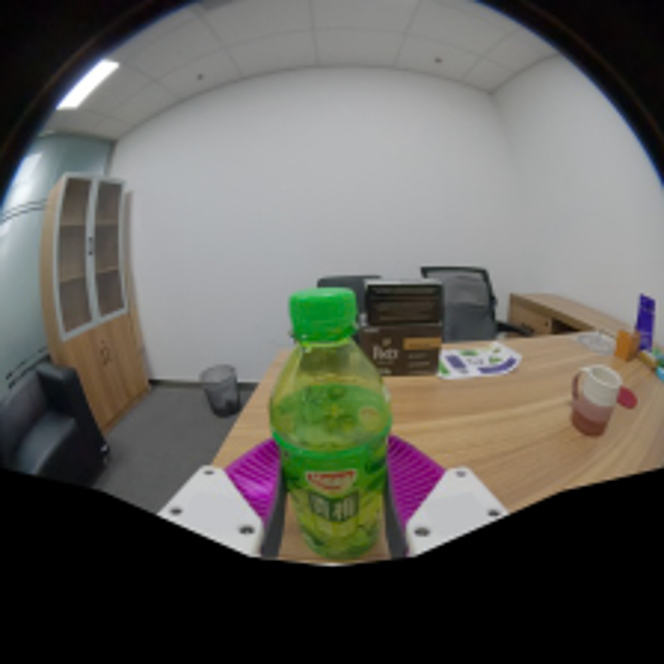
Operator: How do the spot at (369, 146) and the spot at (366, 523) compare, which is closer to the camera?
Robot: The spot at (366, 523)
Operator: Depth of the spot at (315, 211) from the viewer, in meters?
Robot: 1.5 meters
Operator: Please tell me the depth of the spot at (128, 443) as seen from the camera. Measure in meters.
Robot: 1.2 meters
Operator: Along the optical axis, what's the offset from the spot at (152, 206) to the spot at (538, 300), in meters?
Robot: -0.5 meters
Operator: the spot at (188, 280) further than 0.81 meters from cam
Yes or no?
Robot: Yes
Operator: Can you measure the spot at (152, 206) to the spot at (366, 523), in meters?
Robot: 2.3 meters
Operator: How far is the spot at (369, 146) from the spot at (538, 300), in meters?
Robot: 1.4 meters
